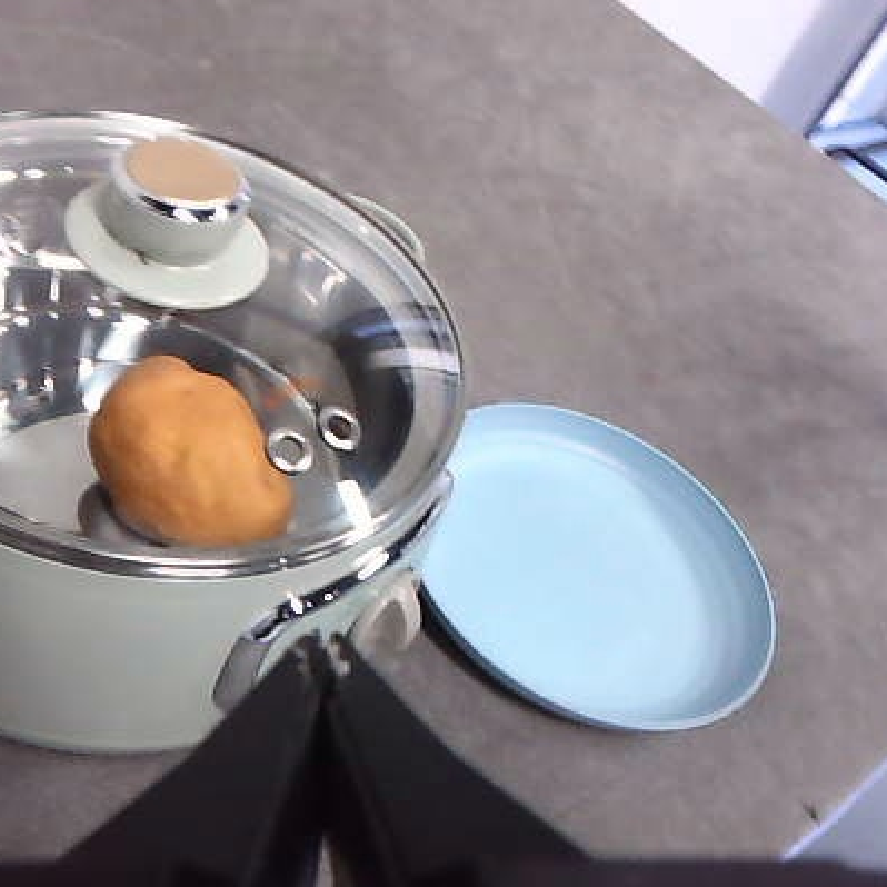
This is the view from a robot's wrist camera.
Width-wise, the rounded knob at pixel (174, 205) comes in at 44 millimeters.
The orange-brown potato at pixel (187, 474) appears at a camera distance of 380 millimeters.
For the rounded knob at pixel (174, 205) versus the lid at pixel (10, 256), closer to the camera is the rounded knob.
